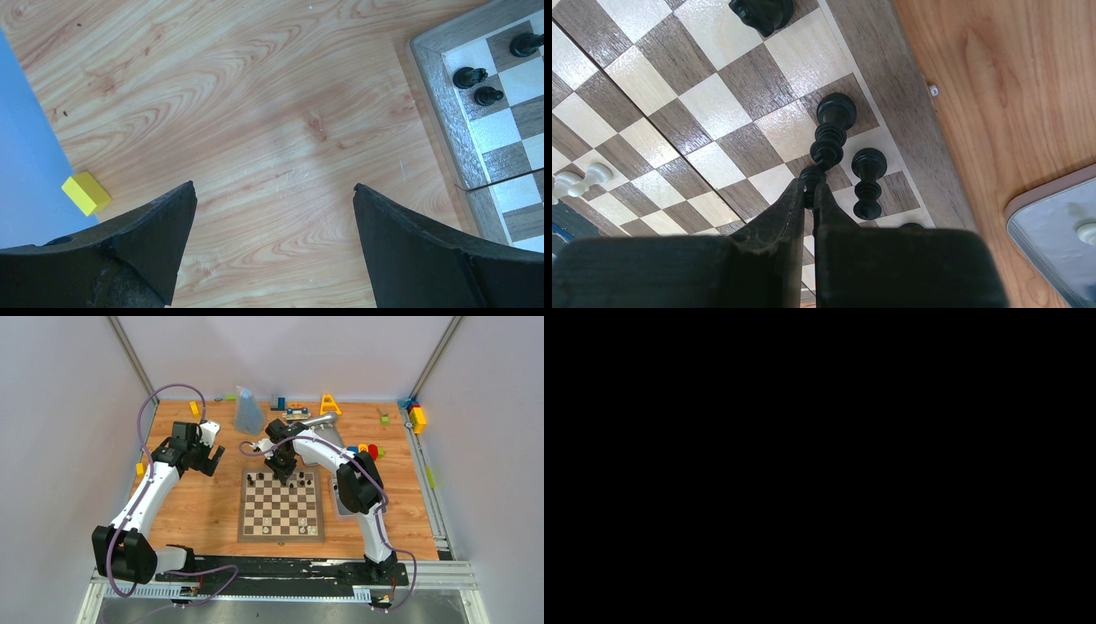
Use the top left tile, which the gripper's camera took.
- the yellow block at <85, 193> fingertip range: 304 mm
